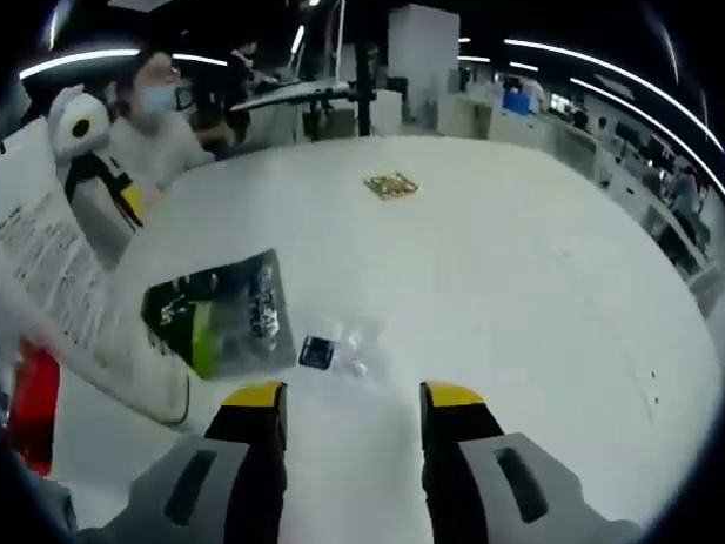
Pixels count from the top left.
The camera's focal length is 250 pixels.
What's the distance to point (476, 247) from the camera position in inches? Just the number. -> 9.7
Compute the depth of point (488, 122) in camera coordinates. Measure in inches. Just the number. -> 92.2
What's the range from the camera to point (475, 99) in inches? Just the number. -> 92.0
I want to know how far point (343, 383) is from the camera. Measure in inches. Just the number. -> 5.8
What depth does the camera see point (457, 256) at in inches? Just the number. -> 9.2
So which is further, point (264, 370) or point (503, 128)? -> point (503, 128)
